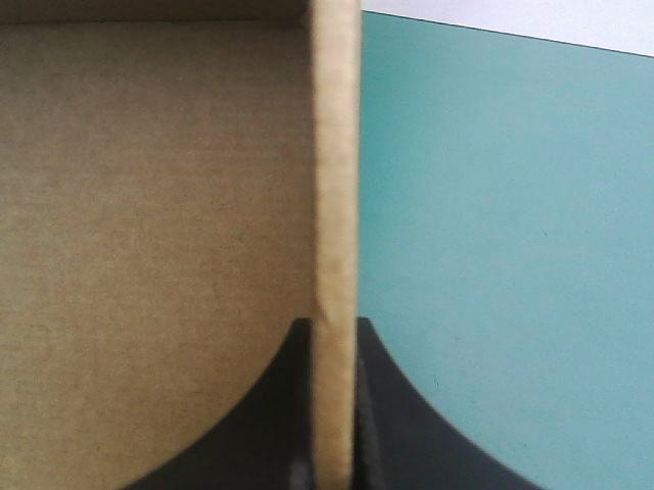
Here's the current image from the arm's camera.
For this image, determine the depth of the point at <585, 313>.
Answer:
Roughly 40 cm.
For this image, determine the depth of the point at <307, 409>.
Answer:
Roughly 8 cm.
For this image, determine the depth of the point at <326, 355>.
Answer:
Roughly 8 cm.
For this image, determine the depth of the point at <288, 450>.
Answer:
Roughly 7 cm.
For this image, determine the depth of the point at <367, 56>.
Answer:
Roughly 50 cm.
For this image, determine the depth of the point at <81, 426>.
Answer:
Roughly 18 cm.
